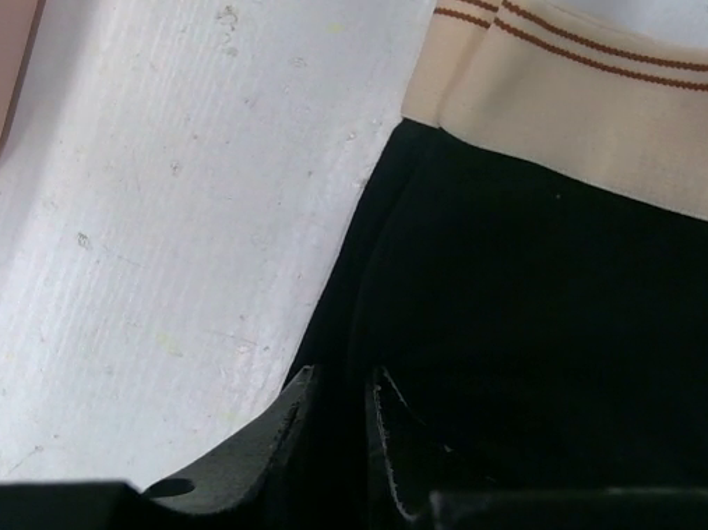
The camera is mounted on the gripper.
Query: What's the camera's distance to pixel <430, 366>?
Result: 5.6 inches.
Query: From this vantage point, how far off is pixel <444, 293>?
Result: 5.5 inches.
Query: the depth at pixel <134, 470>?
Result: 6.4 inches.
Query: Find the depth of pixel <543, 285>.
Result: 5.4 inches.
